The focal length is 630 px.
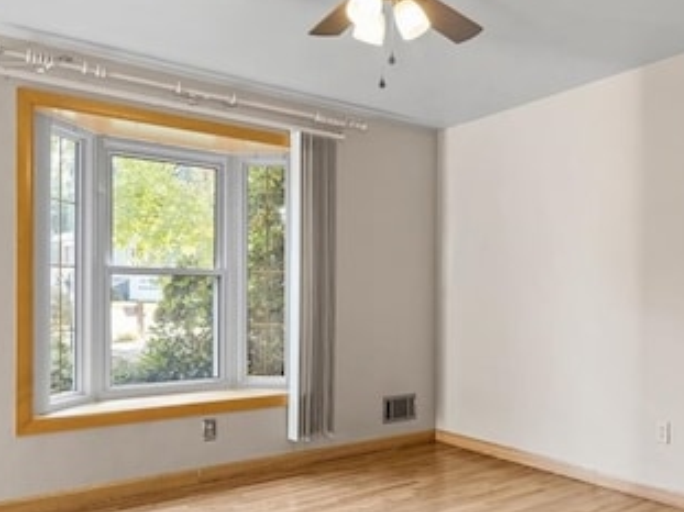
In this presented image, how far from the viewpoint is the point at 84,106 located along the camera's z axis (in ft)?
13.2

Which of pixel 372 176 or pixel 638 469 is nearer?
pixel 638 469

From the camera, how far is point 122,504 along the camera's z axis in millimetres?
3791

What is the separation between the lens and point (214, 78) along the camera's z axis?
4.29m

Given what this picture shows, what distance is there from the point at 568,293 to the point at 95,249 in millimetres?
3060

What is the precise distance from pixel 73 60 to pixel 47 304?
1383 mm

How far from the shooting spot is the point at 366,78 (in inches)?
161

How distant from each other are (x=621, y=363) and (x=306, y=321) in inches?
84.2

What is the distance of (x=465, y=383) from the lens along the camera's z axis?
484 centimetres

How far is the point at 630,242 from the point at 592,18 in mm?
1355

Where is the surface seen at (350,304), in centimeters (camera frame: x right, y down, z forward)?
(9, 37, 478)

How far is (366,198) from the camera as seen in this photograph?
192 inches

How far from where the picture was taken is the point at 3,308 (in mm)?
3734

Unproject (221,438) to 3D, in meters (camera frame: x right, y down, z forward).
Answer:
(-0.76, 1.20, 4.26)

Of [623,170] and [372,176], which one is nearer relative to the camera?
[623,170]

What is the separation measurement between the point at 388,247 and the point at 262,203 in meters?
0.99

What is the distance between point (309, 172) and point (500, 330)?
1799 millimetres

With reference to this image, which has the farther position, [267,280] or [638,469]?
[267,280]

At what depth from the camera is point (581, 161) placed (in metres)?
3.97

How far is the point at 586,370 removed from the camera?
3861 mm

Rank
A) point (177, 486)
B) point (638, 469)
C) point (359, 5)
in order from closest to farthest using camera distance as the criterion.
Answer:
point (359, 5) → point (638, 469) → point (177, 486)

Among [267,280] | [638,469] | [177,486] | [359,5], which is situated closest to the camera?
[359,5]

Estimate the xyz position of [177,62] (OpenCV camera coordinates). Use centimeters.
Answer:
(-93, -114, 407)
